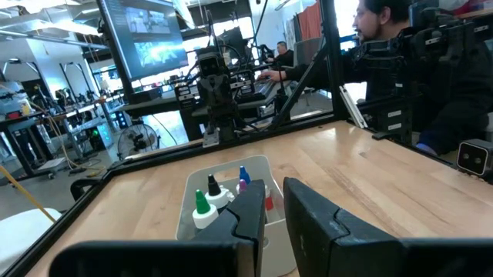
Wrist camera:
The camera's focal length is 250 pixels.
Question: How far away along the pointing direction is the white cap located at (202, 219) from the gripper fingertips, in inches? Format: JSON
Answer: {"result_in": 5.1}

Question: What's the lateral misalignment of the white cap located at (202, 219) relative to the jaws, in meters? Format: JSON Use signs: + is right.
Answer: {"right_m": -0.060}

